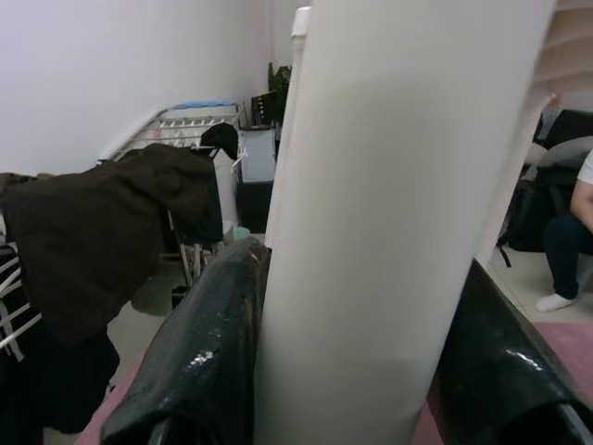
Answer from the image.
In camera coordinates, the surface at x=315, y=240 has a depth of 6 centimeters.
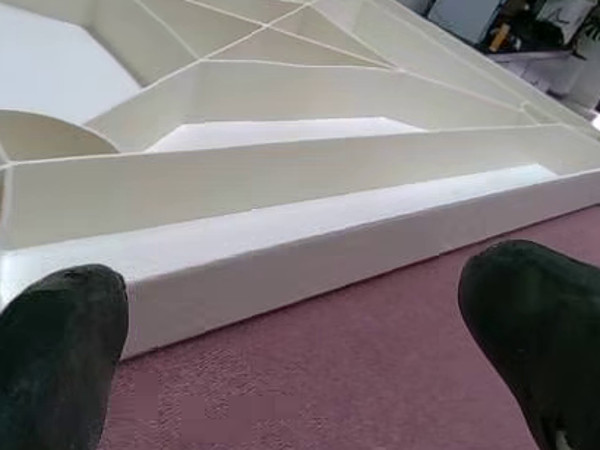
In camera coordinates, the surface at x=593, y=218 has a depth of 47 centimeters.
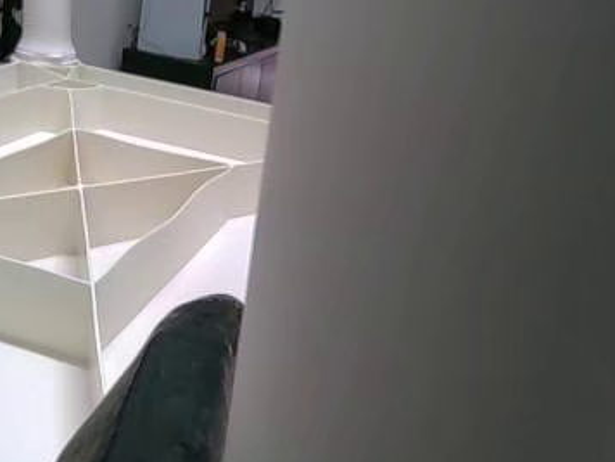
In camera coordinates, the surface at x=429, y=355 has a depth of 6 centimeters.
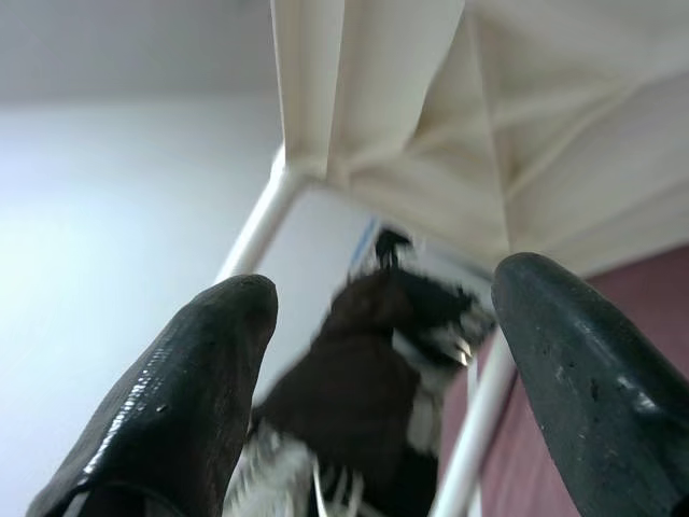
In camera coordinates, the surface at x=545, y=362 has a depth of 8 centimeters.
